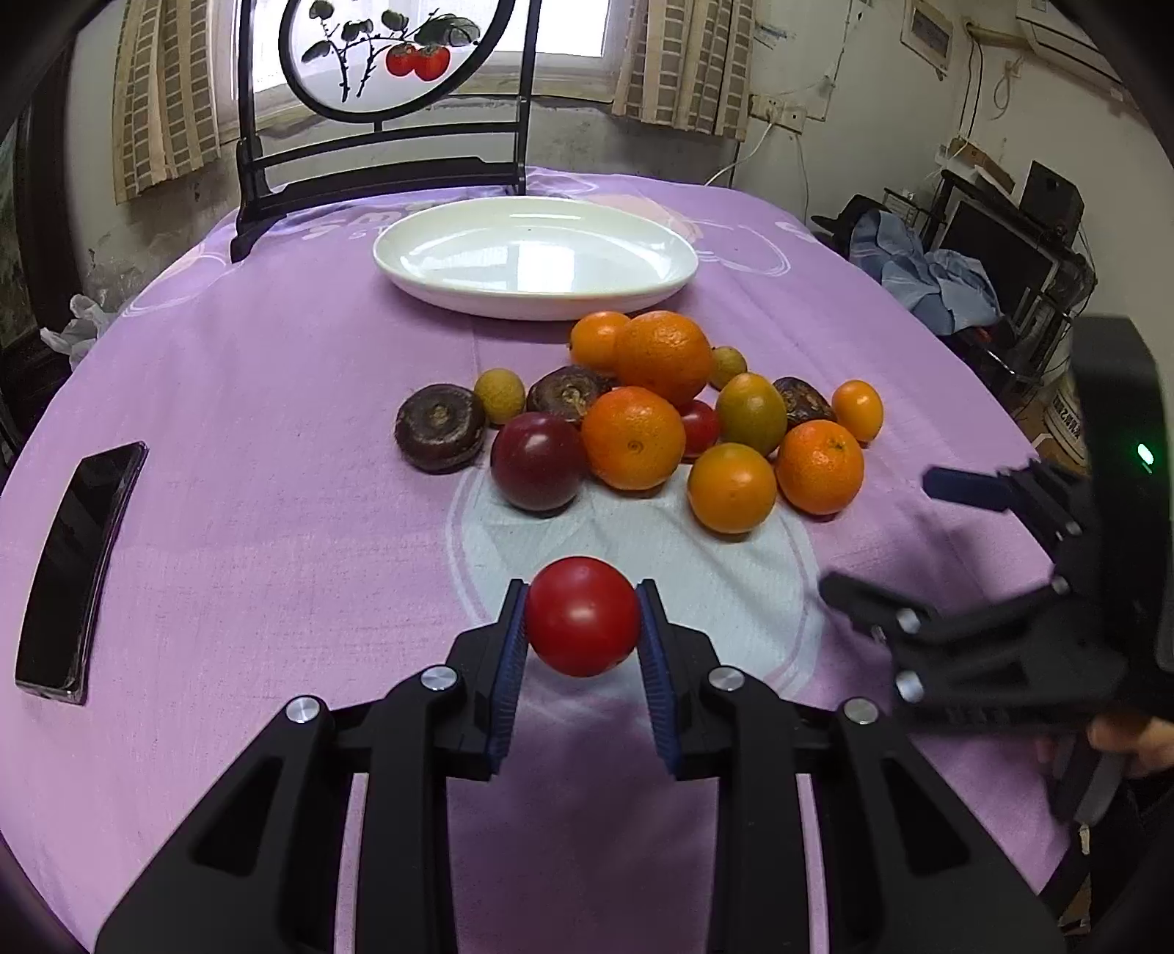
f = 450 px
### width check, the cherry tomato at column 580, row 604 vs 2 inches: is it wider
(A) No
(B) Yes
(A)

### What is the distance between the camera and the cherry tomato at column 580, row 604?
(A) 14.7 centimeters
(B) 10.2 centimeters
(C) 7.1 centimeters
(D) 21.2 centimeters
(B)

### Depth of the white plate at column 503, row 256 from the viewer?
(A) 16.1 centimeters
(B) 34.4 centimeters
(B)

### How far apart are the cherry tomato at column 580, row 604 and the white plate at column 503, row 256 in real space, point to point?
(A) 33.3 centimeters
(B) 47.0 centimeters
(A)

